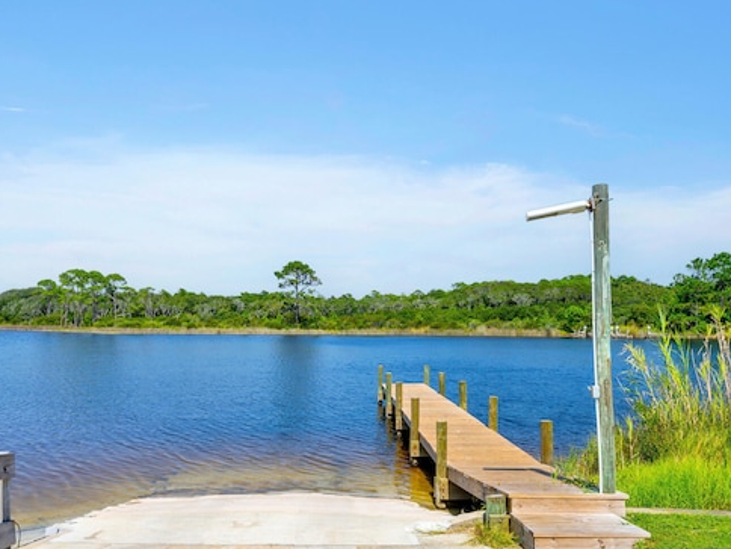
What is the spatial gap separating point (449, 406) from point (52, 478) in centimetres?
1270

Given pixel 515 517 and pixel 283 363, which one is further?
pixel 283 363

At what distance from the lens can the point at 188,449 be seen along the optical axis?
18.9 m

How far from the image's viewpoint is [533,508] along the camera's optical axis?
7.73 metres

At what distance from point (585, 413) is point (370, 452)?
11452 mm

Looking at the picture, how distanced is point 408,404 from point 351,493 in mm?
9678

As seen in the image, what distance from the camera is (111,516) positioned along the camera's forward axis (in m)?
10.2

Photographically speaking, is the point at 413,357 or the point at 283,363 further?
the point at 413,357

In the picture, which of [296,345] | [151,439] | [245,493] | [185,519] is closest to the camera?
[185,519]

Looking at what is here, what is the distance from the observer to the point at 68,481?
14.8m

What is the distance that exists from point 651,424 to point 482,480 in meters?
3.53

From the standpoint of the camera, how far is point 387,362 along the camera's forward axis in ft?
180

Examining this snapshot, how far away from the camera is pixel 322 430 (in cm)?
2275

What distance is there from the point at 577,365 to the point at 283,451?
36.4m

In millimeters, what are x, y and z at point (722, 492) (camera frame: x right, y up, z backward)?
(4658, -2853, -8808)

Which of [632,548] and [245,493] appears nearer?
[632,548]

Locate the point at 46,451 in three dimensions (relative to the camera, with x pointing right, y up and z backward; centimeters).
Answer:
(-894, -497, -1823)

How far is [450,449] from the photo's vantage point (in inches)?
581

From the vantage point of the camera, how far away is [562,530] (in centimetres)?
703

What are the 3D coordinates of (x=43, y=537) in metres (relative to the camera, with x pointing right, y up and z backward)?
(-3.85, -3.15, -7.77)

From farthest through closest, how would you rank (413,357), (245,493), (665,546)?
(413,357), (245,493), (665,546)

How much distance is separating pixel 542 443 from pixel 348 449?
792 cm

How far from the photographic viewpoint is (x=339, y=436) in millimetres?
21677
